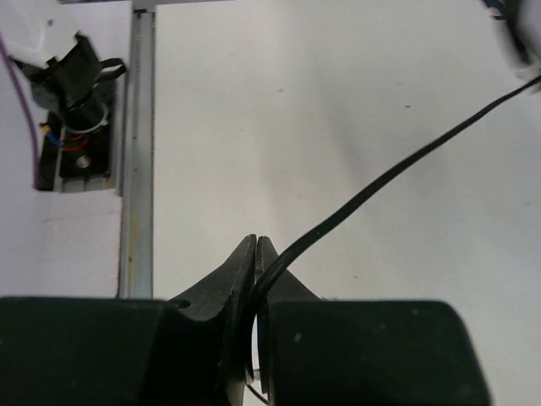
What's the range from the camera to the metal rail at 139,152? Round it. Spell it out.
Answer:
Forty-nine centimetres
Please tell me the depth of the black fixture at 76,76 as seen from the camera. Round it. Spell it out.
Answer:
Forty centimetres
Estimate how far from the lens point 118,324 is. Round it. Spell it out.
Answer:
Three centimetres
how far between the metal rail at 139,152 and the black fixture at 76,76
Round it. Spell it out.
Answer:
Thirteen centimetres
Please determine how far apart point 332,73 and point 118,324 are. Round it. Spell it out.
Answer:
Sixty-one centimetres
